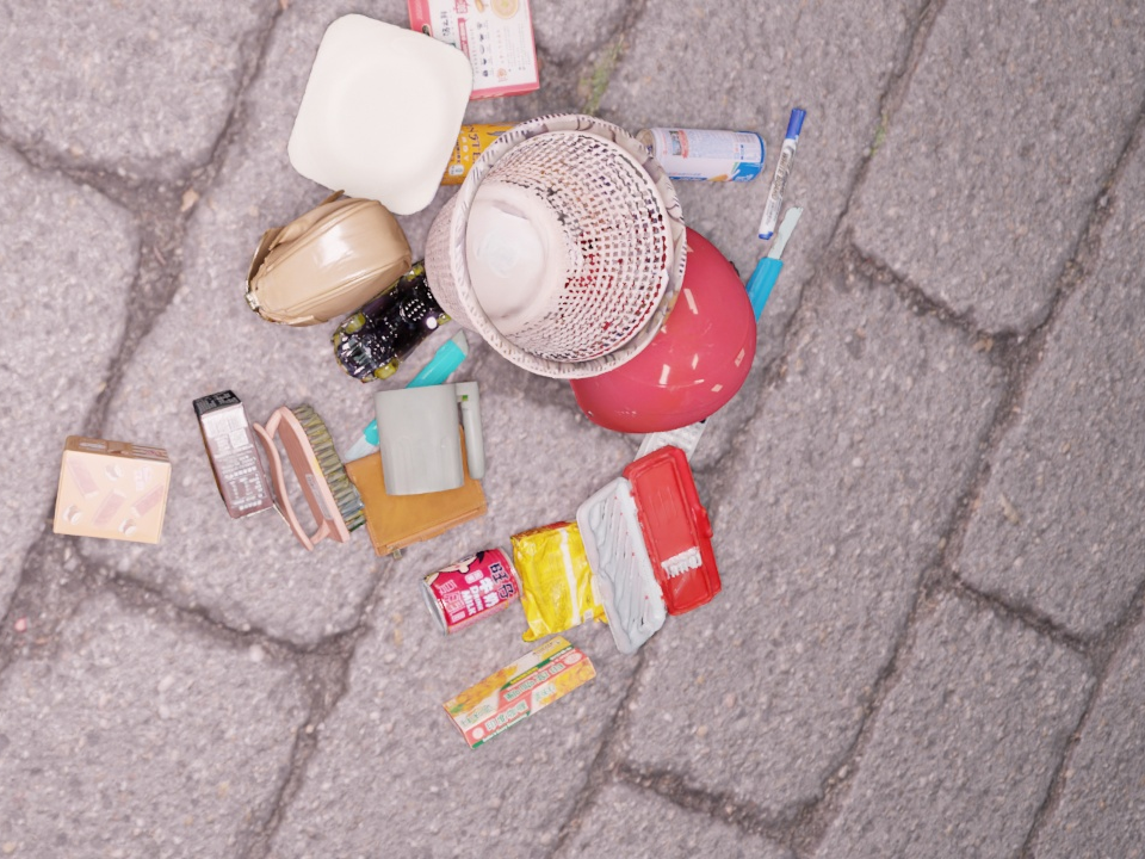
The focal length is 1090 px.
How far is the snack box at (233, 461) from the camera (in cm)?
104.3
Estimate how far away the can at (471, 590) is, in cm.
115.7
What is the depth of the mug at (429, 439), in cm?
109.7
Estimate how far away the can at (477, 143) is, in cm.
110.0
